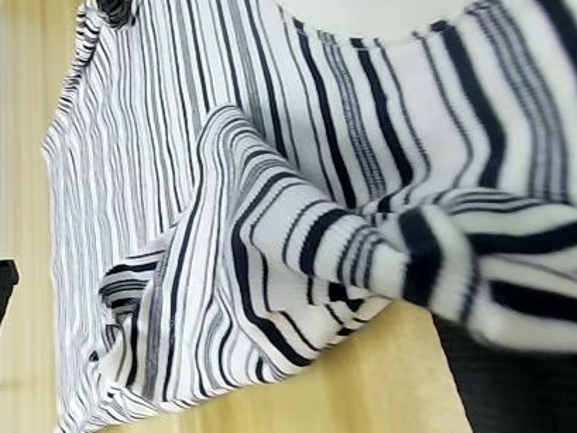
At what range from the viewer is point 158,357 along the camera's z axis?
163 mm

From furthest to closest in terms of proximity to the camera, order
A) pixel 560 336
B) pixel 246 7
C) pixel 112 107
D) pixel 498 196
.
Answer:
1. pixel 112 107
2. pixel 246 7
3. pixel 498 196
4. pixel 560 336

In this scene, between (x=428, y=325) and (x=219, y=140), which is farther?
(x=219, y=140)

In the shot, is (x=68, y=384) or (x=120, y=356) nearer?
(x=120, y=356)

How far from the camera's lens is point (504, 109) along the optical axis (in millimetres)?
91

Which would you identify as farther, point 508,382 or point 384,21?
point 384,21

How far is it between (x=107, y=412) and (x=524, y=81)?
0.804ft

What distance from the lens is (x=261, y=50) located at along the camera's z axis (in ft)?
0.501

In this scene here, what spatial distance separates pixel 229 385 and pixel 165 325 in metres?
0.041

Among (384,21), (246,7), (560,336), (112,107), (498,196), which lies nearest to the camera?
(560,336)

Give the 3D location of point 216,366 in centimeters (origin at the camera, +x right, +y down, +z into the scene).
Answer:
(-2.4, 5.0, 13.9)

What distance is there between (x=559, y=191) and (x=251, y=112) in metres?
0.099

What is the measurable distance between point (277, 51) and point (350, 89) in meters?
0.039

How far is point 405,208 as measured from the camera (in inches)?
3.83

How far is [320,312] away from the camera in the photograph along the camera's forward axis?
0.106m

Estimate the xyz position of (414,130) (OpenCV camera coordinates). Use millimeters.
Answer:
(28, -19, 105)

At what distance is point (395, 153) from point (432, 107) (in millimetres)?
12

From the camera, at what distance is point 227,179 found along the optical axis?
132 millimetres

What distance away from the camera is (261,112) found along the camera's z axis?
5.86 inches

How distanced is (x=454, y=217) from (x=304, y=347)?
0.166 feet

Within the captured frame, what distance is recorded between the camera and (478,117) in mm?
95

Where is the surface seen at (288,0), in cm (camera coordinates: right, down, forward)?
(-0.1, -6.8, 14.4)

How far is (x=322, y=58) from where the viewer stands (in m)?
0.130
